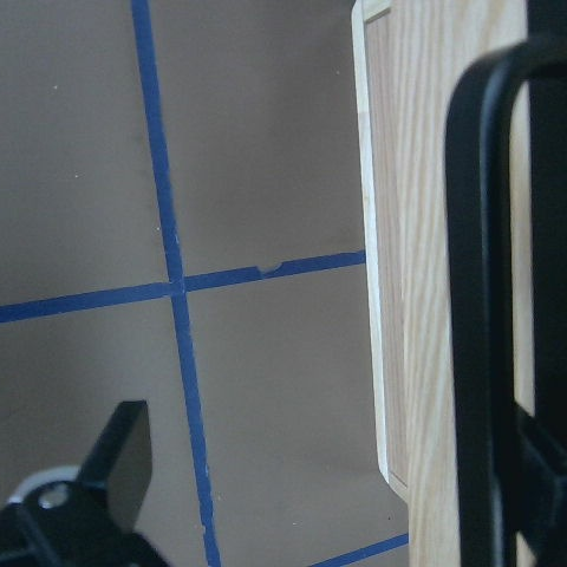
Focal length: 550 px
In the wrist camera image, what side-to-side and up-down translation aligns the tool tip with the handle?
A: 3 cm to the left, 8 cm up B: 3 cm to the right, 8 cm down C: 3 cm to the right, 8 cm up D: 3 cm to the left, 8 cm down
C

